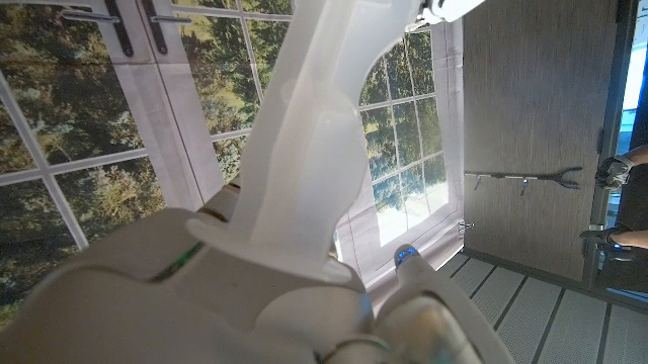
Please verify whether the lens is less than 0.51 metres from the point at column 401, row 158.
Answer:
no
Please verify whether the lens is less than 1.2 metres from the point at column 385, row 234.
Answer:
yes
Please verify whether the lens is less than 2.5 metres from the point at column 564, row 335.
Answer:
yes
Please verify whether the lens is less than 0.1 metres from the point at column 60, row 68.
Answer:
no
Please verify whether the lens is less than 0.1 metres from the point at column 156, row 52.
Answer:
no
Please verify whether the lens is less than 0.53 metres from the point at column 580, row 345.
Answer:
no
